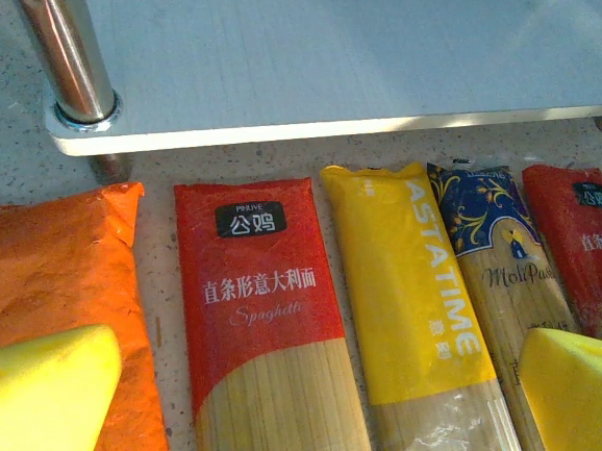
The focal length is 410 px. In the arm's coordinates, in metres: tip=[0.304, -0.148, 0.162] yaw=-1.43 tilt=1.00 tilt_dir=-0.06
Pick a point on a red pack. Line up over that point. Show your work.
Red pack: pixel (596, 250)
Where the gripper would land: (246, 385)
Error right in the picture ≈ 0.245 m
Error up in the picture ≈ 0.095 m
Picture right, in the arm's axes = (cos(yaw), sin(yaw)) = (cos(-1.43), sin(-1.43)) = (0.140, -0.990)
Picture up, in the arm's axes = (-sin(yaw), cos(yaw)) = (0.990, 0.140)
Move = error right × picture right + error up × picture up = 0.245 × (0.140, -0.990) + 0.095 × (0.990, 0.140) = (0.128, -0.229) m
Target = tip + move = (0.304, -0.148) + (0.128, -0.229) = (0.432, -0.377) m
Length of the move = √(0.128² + (-0.229)²) = 0.262 m
Lined up before moving (within 0.02 m)? 0.262 ≥ 0.02, so no
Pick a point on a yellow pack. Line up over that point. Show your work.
Yellow pack: pixel (422, 346)
Where the gripper would land: (246, 385)
Error right in the picture ≈ 0.097 m
Error up in the picture ≈ 0.023 m
Picture right, in the arm's axes = (cos(yaw), sin(yaw)) = (cos(-1.43), sin(-1.43)) = (0.140, -0.990)
Picture up, in the arm's axes = (-sin(yaw), cos(yaw)) = (0.990, 0.140)
Move = error right × picture right + error up × picture up = 0.097 × (0.140, -0.990) + 0.023 × (0.990, 0.140) = (0.036, -0.093) m
Target = tip + move = (0.304, -0.148) + (0.036, -0.093) = (0.340, -0.241) m
Length of the move = √(0.036² + (-0.093)²) = 0.100 m
Lined up before moving (within 0.02 m)? 0.100 ≥ 0.02, so no
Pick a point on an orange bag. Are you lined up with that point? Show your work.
Orange bag: pixel (56, 260)
Where the gripper would land: (246, 385)
Error right in the picture ≈ -0.093 m
Error up in the picture ≈ 0.049 m
Picture right, in the arm's axes = (cos(yaw), sin(yaw)) = (cos(-1.43), sin(-1.43)) = (0.140, -0.990)
Picture up, in the arm's axes = (-sin(yaw), cos(yaw)) = (0.990, 0.140)
Move = error right × picture right + error up × picture up = -0.093 × (0.140, -0.990) + 0.049 × (0.990, 0.140) = (0.035, 0.099) m
Target = tip + move = (0.304, -0.148) + (0.035, 0.099) = (0.339, -0.049) m
Length of the move = √(0.035² + 0.099²) = 0.105 m
Lined up (within 0.02 m)? 0.105 ≥ 0.02, so no
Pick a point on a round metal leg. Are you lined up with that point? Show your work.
Round metal leg: pixel (111, 169)
Where the gripper would land: (246, 385)
Error right in the picture ≈ -0.086 m
Error up in the picture ≈ 0.111 m
Picture right, in the arm's axes = (cos(yaw), sin(yaw)) = (cos(-1.43), sin(-1.43)) = (0.140, -0.990)
Picture up, in the arm's axes = (-sin(yaw), cos(yaw)) = (0.990, 0.140)
Move = error right × picture right + error up × picture up = -0.086 × (0.140, -0.990) + 0.111 × (0.990, 0.140) = (0.098, 0.101) m
Target = tip + move = (0.304, -0.148) + (0.098, 0.101) = (0.402, -0.047) m
Length of the move = √(0.098² + 0.101²) = 0.141 m
Lined up (within 0.02 m)? 0.141 ≥ 0.02, so no
